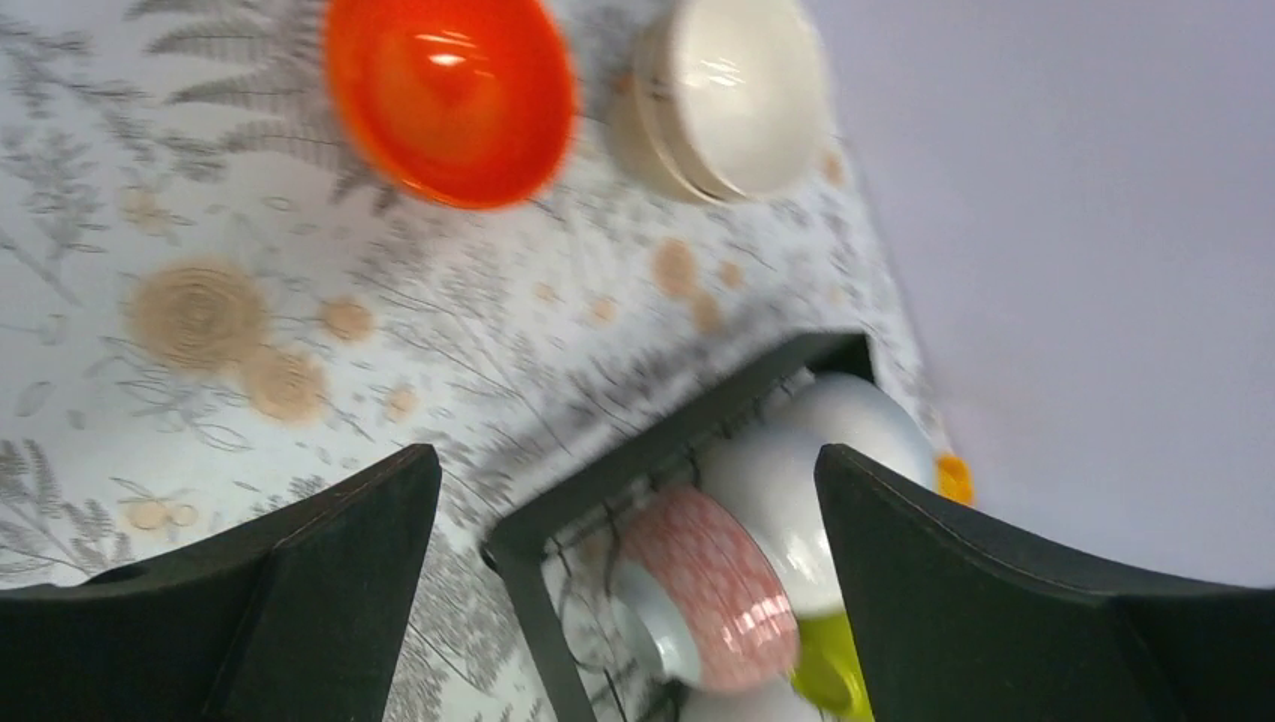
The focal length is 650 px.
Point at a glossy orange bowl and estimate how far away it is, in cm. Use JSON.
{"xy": [448, 68], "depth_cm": 28.8}
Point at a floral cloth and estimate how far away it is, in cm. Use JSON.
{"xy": [272, 322], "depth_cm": 27.2}
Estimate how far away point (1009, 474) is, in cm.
69.4
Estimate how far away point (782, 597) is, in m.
0.310
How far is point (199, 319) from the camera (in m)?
0.255
